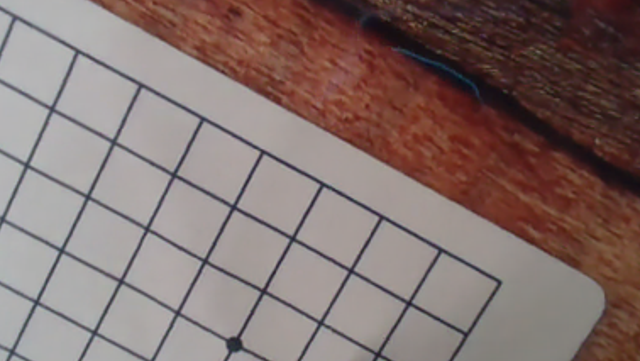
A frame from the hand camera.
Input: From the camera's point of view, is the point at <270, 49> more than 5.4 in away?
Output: yes
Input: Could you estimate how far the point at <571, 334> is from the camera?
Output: Roughly 10.6 in from the viewpoint.
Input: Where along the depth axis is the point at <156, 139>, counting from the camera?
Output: Maybe 10.5 in.
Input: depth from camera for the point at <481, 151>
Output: It's 10.2 in away.
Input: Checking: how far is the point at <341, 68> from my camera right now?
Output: Somewhere near 10.2 in.
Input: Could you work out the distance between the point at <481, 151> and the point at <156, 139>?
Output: That's roughly 4.4 in.
